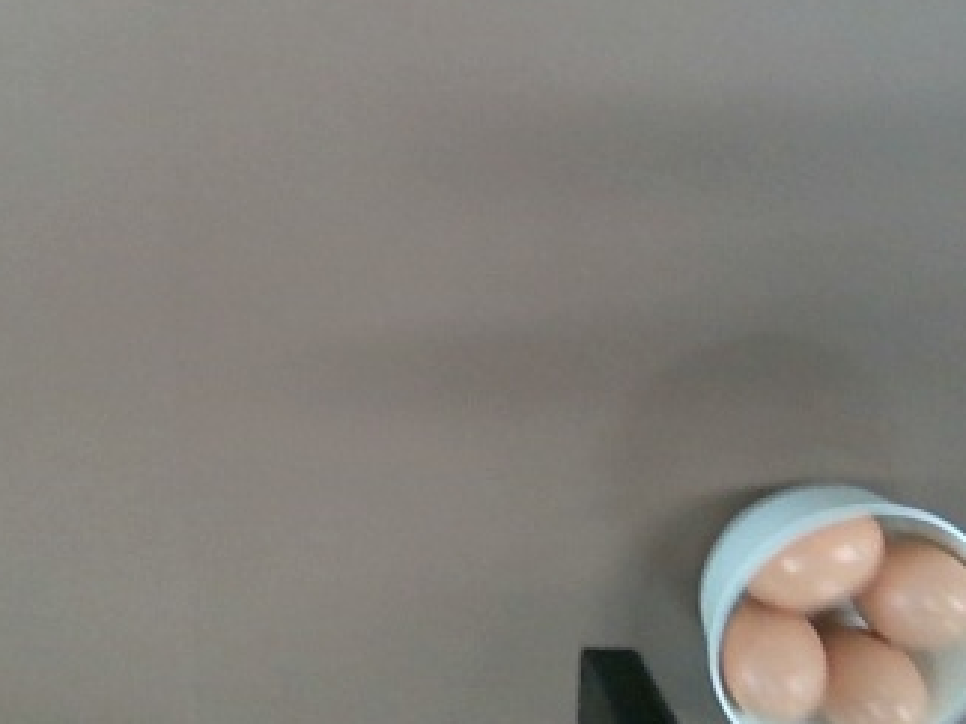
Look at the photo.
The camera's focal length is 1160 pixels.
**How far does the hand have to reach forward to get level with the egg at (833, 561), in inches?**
11.0 inches

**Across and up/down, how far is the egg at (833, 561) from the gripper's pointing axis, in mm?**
Right 214 millimeters / down 96 millimeters

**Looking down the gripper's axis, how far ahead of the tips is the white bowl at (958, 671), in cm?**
29.2 centimeters

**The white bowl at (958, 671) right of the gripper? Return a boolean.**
True

